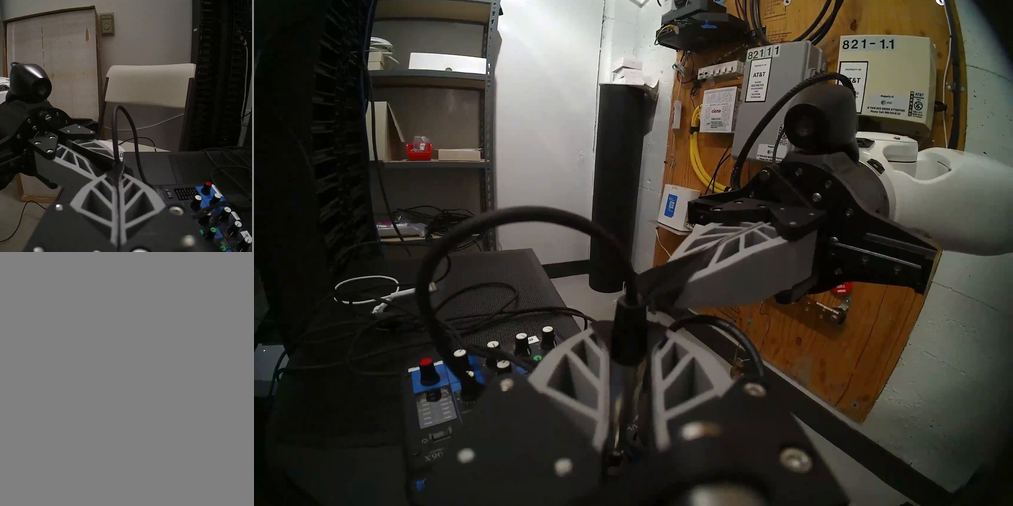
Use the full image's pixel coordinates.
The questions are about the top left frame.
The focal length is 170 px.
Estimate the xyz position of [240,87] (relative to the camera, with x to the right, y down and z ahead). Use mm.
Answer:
(726, -245, 1011)

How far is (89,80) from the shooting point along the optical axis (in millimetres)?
996

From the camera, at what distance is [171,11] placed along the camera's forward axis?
0.977 m

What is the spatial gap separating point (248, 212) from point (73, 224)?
308mm

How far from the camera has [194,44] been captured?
0.995m

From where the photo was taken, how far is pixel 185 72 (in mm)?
771

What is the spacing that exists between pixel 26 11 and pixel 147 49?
2.757 ft

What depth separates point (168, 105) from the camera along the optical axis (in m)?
0.832

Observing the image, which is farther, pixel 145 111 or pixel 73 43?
pixel 145 111

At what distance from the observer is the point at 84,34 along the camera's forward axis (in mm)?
948

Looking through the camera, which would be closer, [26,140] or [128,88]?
[26,140]

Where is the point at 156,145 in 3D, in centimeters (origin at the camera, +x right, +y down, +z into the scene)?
(23.6, 14.7, 129.2)

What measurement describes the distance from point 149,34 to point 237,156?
36.55 inches

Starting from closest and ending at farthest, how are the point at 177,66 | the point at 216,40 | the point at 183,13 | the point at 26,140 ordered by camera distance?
the point at 26,140 → the point at 177,66 → the point at 216,40 → the point at 183,13

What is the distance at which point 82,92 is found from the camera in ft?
3.311

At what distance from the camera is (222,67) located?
3.116ft

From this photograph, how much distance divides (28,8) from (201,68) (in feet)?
3.834

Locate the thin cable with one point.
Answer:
(134, 133)
